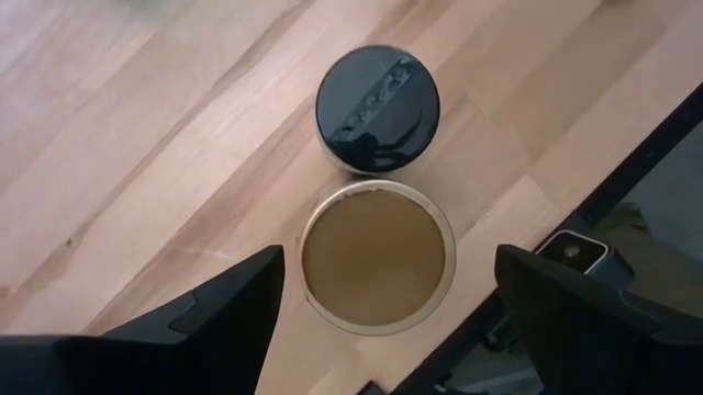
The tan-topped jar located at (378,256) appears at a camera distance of 13.4 centimeters.
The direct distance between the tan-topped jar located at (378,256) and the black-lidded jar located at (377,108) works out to 5.4 centimeters.
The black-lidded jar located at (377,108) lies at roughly 12.5 centimeters from the camera.
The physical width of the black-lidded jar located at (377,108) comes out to 4.4 centimeters.
